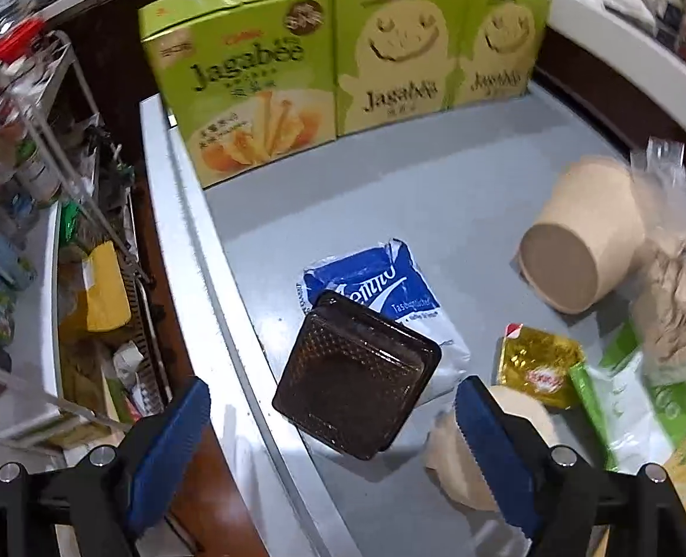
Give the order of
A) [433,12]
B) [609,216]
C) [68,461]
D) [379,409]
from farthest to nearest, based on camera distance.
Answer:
[68,461], [433,12], [609,216], [379,409]

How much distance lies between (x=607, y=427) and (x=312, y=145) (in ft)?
0.815

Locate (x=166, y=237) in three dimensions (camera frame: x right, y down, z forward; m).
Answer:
(-0.099, -0.024, 0.186)

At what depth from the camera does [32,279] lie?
0.449 meters

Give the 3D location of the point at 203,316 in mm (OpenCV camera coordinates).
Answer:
(-65, 18, 161)

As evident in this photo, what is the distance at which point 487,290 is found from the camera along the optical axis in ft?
0.619

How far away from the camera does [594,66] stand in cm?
22.9

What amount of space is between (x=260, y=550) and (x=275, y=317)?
2.599 feet

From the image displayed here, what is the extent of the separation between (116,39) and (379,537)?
130.6 cm

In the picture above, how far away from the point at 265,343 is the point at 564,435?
15.9cm

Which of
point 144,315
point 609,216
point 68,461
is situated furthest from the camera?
point 144,315

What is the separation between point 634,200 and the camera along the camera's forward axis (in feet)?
0.509

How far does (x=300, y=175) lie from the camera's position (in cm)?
23.4

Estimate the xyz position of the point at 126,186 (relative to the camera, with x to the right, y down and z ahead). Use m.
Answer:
(-0.736, -0.324, 1.057)

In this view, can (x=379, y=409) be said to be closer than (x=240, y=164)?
Yes

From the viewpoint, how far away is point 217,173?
0.735 feet

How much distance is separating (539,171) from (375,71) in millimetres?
143

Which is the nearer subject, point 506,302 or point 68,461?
point 506,302

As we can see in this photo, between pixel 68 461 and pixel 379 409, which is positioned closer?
pixel 379 409

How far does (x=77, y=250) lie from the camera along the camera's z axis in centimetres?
59.9

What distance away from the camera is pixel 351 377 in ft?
0.407

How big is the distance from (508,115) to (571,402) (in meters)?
0.250

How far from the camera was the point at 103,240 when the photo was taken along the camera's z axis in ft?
2.317
